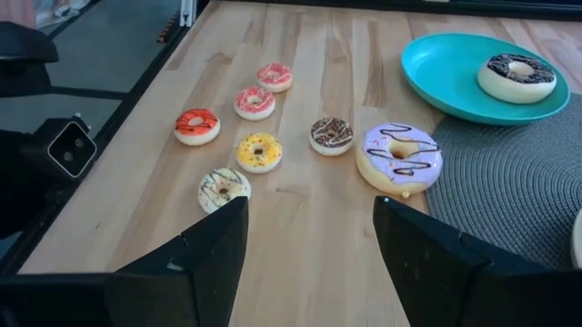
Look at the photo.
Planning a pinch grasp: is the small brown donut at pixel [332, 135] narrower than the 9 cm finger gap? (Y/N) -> Y
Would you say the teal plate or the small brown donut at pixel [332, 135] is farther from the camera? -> teal plate
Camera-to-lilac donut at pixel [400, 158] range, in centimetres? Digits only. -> 30.5
